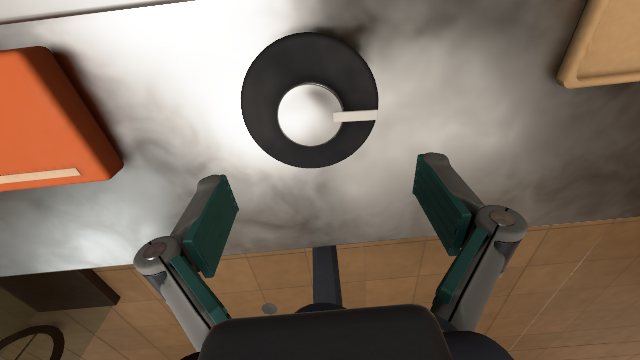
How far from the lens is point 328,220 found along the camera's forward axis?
0.314 metres

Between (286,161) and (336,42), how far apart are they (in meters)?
0.103

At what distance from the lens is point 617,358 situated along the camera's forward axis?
292.4 centimetres

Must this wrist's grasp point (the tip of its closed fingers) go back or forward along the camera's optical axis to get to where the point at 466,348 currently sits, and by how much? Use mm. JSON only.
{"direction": "back", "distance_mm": 89}

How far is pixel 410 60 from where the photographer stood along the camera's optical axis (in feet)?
0.690

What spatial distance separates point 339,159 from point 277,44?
0.103 m

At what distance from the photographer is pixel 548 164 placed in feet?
0.907

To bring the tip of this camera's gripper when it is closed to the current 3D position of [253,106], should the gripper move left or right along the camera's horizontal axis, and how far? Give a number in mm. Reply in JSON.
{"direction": "left", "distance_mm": 53}

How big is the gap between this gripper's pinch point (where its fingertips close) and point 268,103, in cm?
9.6

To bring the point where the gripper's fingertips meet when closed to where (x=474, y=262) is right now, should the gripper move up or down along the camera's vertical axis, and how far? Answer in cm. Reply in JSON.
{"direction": "down", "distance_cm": 2.3}

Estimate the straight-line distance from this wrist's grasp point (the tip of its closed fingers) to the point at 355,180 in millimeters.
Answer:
148

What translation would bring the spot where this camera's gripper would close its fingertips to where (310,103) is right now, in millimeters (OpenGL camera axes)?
(-8, 58, -53)

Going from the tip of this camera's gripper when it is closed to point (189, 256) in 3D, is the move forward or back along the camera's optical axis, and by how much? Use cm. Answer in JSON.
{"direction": "back", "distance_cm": 3.1}

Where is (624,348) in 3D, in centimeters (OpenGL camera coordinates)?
(327.0, -180.9, -275.7)

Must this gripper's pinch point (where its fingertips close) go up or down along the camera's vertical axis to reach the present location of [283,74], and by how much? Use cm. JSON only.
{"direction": "up", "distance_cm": 7.8}

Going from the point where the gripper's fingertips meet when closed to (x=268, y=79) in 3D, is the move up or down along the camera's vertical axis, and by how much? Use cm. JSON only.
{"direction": "up", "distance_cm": 7.5}

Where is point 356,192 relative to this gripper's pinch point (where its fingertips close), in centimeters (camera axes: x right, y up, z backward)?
(4.0, -1.3, -15.3)

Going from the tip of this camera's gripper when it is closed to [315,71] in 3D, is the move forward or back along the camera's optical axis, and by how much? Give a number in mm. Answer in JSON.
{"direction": "forward", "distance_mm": 50}

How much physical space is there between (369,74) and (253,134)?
0.103 m

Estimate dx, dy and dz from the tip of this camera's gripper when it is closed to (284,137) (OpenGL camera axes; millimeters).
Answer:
(-31, 37, -80)
